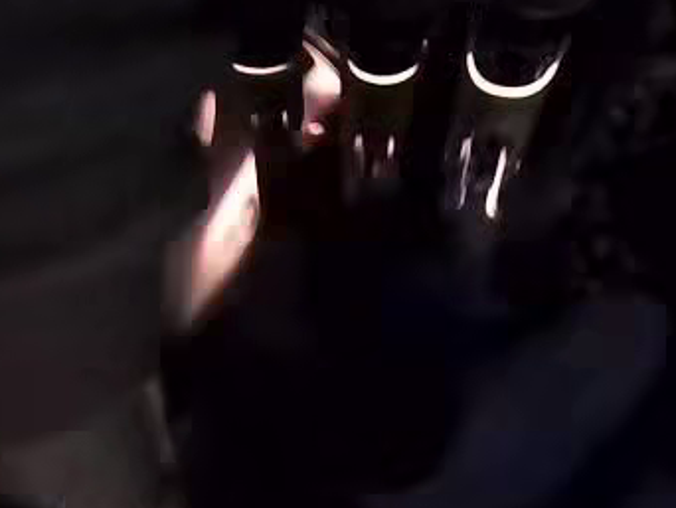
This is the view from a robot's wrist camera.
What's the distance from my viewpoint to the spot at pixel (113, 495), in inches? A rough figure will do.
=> ~3 inches
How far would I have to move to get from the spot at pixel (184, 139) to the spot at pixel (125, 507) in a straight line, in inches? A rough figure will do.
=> ~2 inches
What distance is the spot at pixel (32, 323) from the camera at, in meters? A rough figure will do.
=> ~0.06 meters
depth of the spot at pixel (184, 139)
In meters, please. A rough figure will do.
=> ~0.06 meters
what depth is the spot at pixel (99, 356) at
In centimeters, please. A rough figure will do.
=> ~7 centimeters
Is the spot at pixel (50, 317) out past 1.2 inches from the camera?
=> yep
